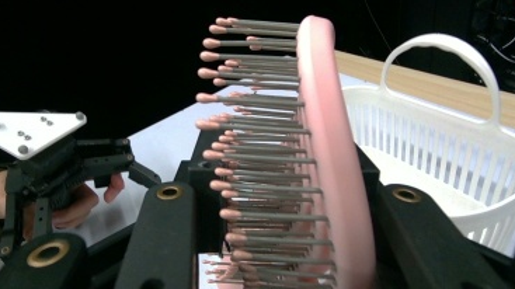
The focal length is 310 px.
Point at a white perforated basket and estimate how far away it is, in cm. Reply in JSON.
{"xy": [446, 152], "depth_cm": 24.2}
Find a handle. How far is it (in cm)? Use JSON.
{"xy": [444, 41], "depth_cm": 20.0}
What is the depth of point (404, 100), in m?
0.253
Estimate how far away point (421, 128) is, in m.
0.252
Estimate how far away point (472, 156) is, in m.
0.227
